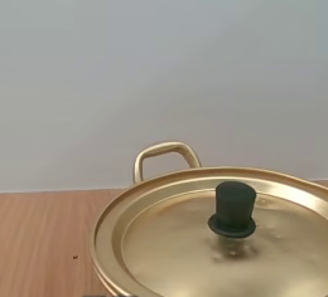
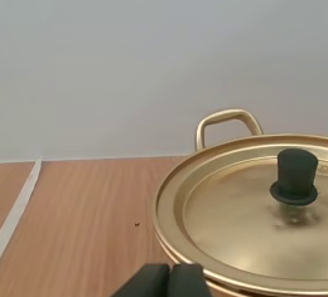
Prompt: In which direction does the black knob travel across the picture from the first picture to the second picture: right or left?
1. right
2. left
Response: 1.

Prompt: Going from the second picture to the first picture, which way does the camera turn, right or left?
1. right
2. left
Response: 1.

